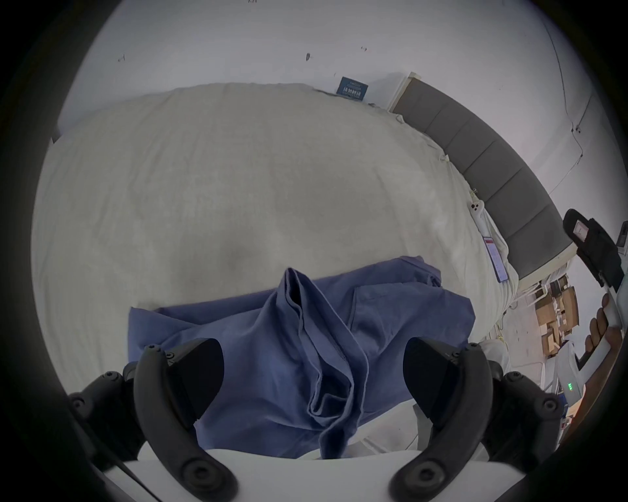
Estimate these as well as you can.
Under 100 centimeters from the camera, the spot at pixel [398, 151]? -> yes
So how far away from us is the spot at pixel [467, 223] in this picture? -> 43.7 centimeters
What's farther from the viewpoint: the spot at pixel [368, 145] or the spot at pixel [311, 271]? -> the spot at pixel [368, 145]
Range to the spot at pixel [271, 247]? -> 22.4 centimeters
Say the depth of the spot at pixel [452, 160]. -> 60.1 centimeters
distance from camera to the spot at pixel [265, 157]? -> 29.6 centimeters
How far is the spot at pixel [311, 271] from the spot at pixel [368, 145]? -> 40.4 centimeters
